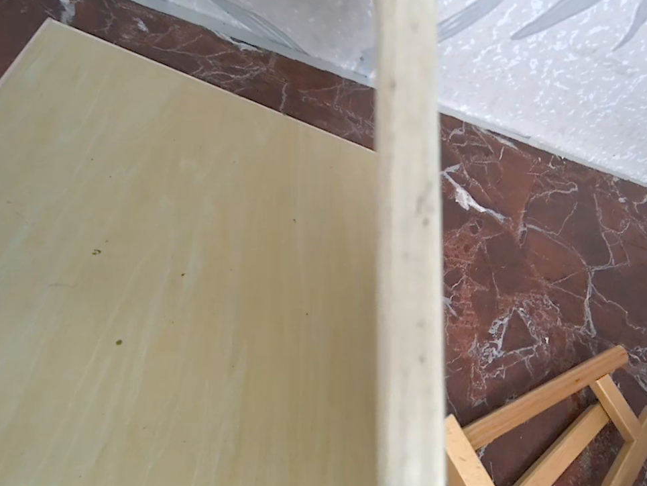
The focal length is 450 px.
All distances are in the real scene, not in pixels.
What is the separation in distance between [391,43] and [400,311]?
0.124 feet

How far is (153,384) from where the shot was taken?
304mm

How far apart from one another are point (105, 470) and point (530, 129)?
0.553 m

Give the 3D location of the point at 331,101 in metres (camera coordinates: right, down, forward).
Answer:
(0.013, -0.131, 0.474)

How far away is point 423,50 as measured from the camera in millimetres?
69

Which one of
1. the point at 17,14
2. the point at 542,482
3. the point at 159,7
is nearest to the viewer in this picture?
the point at 542,482

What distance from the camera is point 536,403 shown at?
377 mm

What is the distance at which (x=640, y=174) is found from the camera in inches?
24.02

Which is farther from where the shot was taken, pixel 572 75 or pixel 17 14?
pixel 572 75

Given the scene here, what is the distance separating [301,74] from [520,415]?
1.225 feet

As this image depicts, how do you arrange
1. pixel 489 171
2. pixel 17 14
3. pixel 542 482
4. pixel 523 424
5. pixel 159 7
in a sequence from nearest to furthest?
pixel 542 482 < pixel 523 424 < pixel 17 14 < pixel 159 7 < pixel 489 171

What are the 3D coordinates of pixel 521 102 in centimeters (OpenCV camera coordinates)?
(24.5, -16.1, 53.2)

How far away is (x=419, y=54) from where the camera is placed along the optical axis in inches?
2.73

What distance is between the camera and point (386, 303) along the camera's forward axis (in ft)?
0.209

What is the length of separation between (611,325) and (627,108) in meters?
0.259

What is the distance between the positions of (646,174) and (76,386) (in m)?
0.724

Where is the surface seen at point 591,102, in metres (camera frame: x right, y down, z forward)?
(0.331, -0.164, 0.519)

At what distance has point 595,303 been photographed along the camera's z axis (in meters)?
0.470

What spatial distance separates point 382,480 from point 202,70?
0.435 metres

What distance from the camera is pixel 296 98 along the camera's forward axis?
46.3 cm

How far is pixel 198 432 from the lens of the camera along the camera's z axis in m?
0.298

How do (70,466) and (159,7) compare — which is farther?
(159,7)

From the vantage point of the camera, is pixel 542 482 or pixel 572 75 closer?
pixel 542 482
